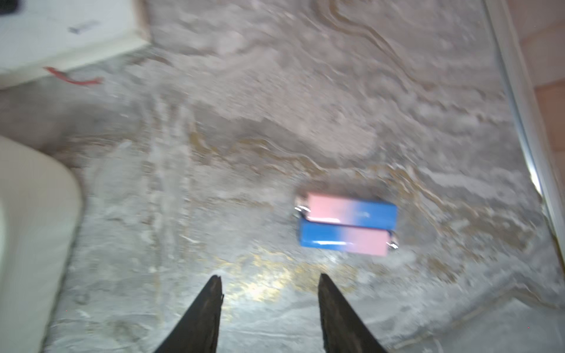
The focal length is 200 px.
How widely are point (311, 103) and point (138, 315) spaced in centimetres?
24.4

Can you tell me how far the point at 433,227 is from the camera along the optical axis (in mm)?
177

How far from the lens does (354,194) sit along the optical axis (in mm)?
176

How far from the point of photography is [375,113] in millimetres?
172

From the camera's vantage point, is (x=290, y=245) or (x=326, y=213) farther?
(x=290, y=245)

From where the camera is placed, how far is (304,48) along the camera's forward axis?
170 mm

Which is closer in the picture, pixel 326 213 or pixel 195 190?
pixel 326 213

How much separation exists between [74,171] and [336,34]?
26.1 centimetres

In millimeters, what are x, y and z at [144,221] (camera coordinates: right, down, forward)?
(-117, 41, 181)

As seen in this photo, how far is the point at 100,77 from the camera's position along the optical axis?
17.4 cm

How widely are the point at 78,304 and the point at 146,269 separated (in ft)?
0.251

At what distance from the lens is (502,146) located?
17.2 centimetres

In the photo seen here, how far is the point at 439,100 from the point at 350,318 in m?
0.190

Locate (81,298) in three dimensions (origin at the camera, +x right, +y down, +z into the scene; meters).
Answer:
(-0.180, 0.111, 0.187)

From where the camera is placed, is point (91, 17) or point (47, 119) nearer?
point (91, 17)

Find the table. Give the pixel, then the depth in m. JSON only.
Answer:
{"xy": [214, 183], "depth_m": 0.177}

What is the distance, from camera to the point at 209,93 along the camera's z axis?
173 mm

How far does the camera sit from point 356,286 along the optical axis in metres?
0.181
